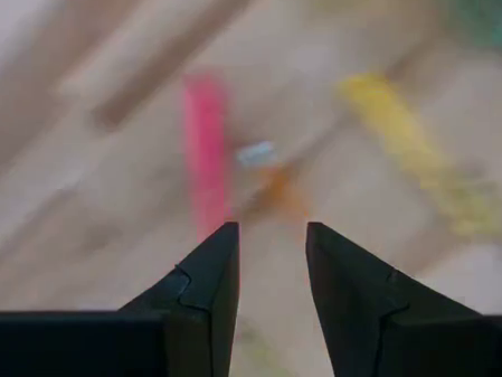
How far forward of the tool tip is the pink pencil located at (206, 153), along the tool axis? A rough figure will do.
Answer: 12 centimetres.
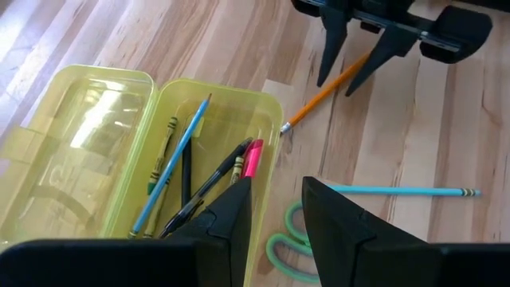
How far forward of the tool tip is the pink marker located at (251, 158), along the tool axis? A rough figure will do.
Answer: 16 centimetres.
